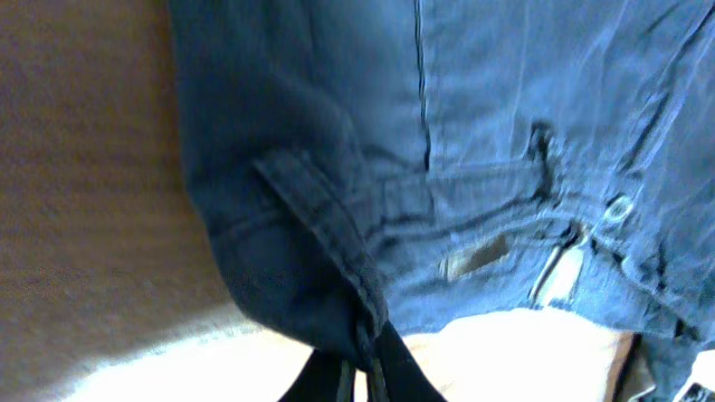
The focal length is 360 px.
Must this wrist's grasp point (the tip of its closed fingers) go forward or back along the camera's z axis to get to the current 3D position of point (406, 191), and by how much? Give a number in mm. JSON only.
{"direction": "forward", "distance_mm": 34}

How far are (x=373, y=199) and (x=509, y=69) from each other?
0.075 m

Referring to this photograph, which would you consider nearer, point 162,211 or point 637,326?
point 162,211

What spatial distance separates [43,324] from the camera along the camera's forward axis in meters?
0.073

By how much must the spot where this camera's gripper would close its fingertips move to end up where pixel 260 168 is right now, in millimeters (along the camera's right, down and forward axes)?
(-26, -43, 3)

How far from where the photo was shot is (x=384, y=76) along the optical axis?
11.2 cm

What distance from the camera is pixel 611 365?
31.9 centimetres

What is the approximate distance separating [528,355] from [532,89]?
0.547 ft

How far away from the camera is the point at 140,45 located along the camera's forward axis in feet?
0.244

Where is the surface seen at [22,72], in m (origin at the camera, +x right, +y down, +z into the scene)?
(-0.060, -0.023, 0.064)

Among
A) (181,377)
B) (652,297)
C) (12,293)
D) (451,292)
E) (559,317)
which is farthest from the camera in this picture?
(652,297)

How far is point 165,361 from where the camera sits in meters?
0.091

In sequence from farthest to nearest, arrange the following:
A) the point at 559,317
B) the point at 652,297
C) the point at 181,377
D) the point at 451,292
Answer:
the point at 652,297, the point at 559,317, the point at 451,292, the point at 181,377

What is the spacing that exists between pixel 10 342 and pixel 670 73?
297 millimetres

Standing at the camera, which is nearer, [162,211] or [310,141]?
[162,211]

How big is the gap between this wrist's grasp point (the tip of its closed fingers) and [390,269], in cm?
3.8

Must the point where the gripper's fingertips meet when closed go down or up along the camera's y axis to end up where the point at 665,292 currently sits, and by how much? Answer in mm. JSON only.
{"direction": "down", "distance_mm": 37}

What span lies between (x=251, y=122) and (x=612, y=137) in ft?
0.626

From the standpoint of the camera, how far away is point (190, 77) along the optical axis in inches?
3.25

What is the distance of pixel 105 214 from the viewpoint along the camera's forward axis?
0.250ft

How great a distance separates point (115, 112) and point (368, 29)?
0.068 metres

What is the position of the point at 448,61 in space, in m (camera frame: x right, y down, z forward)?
(0.030, -0.047, 0.122)

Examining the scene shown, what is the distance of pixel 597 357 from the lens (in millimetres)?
291

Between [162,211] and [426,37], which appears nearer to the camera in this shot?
[162,211]

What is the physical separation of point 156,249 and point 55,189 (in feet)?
0.075

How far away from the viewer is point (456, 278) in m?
0.158

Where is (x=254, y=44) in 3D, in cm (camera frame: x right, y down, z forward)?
(-2.6, -3.9, 8.8)
